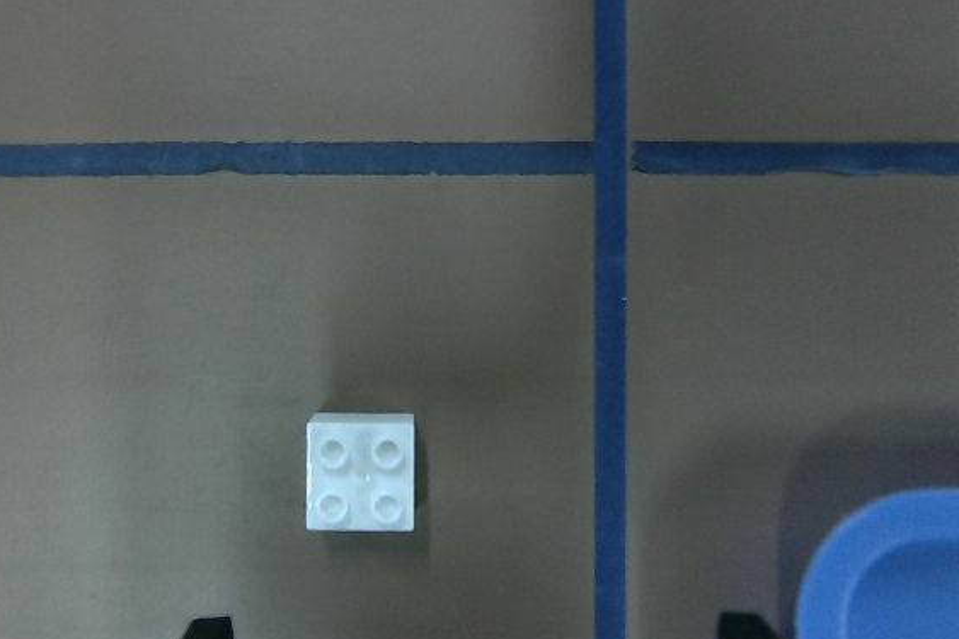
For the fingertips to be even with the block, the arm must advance 8.0 cm.
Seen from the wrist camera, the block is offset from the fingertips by 3.1 cm to the left.
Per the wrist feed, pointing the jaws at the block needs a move up.
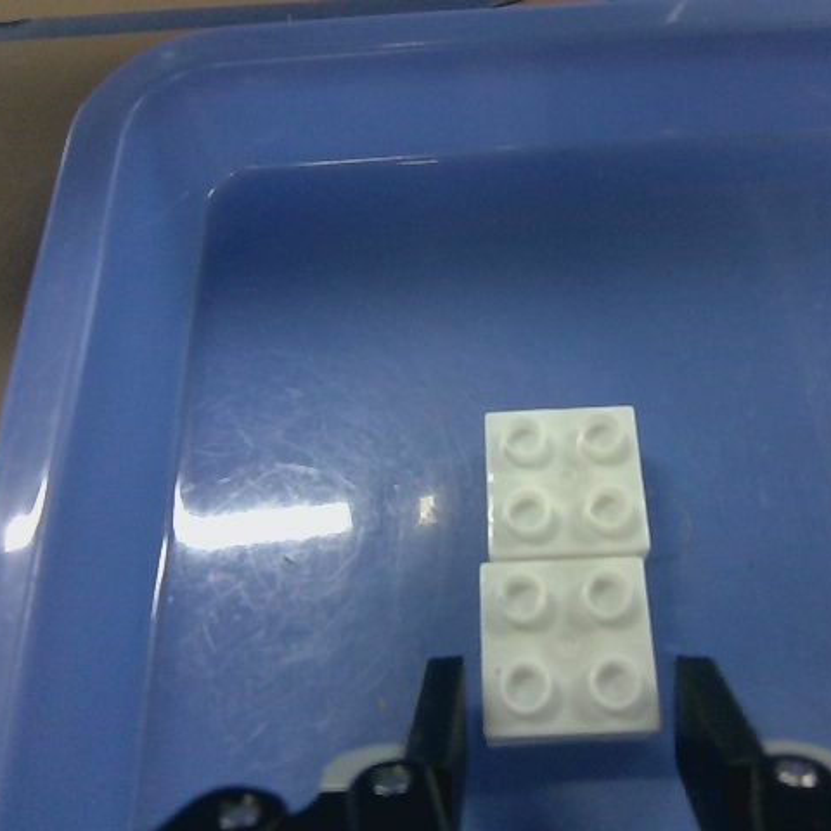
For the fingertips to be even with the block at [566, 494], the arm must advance 0.7 cm.
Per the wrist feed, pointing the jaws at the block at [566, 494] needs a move up.
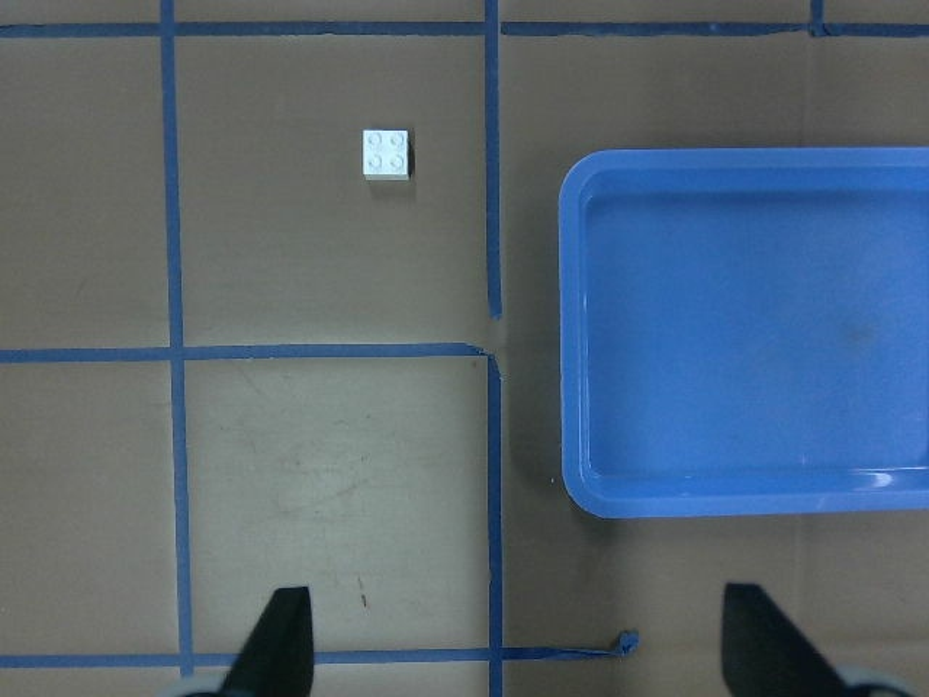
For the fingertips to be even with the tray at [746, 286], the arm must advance 36.5 cm.
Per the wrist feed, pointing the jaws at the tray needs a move up.
